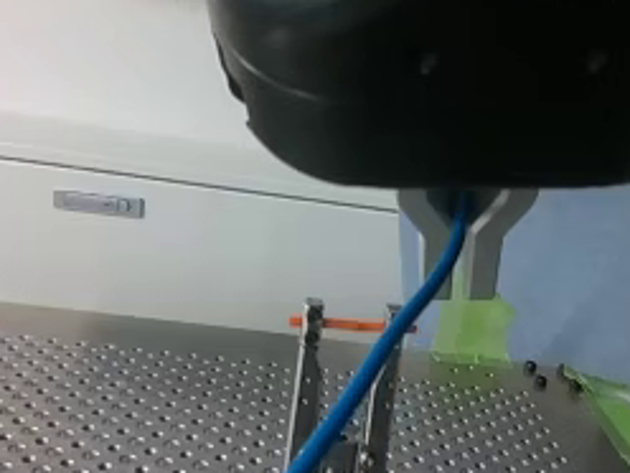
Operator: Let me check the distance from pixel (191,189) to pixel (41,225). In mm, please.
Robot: Roughly 208 mm
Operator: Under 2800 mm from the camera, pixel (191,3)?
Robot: Yes
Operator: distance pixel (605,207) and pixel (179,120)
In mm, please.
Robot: Roughly 699 mm
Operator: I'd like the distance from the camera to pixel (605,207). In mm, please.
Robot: Roughly 999 mm
